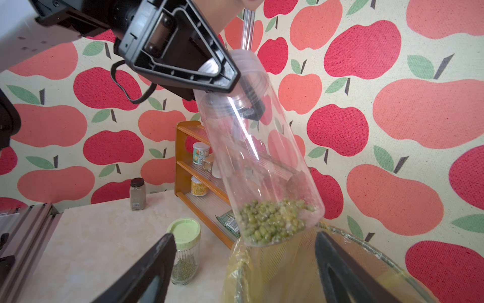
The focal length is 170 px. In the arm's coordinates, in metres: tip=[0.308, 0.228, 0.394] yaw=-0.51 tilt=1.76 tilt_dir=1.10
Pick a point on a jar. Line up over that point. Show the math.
Jar: pixel (185, 228)
Spot straight below the gripper: below the picture
Error right in the picture ~ -0.109 m
Error up in the picture ~ 0.276 m
Picture right, in the arm's axes = (cos(yaw), sin(yaw)) = (cos(-0.51), sin(-0.51)) = (0.873, -0.488)
Picture up, in the arm's axes = (-sin(yaw), cos(yaw)) = (0.488, 0.873)
Move = error right * picture right + error up * picture up = -0.109 * (0.873, -0.488) + 0.276 * (0.488, 0.873) = (0.040, 0.294) m
Goal = tip + move = (0.308, 0.228) + (0.040, 0.294) = (0.348, 0.522) m
Distance to move = sqrt(0.040**2 + 0.294**2) = 0.297 m
Lined up to begin with (within 0.02 m)? 0.297 >= 0.02, so no
